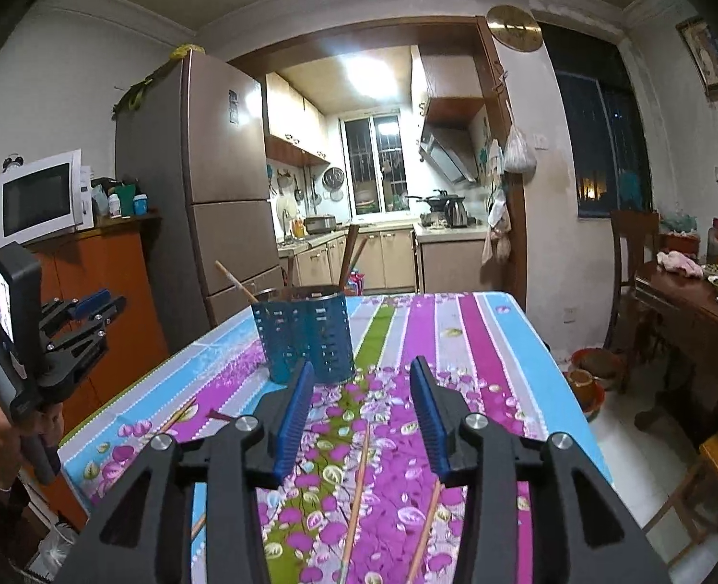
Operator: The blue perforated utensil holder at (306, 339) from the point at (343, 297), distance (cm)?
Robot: 8.0
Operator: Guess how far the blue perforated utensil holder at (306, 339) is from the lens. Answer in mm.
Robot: 417
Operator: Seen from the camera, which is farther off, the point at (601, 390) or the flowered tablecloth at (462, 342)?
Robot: point at (601, 390)
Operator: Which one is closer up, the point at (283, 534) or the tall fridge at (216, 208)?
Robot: point at (283, 534)
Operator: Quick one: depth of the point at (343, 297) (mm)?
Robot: 414
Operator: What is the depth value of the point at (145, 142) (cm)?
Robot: 91.2
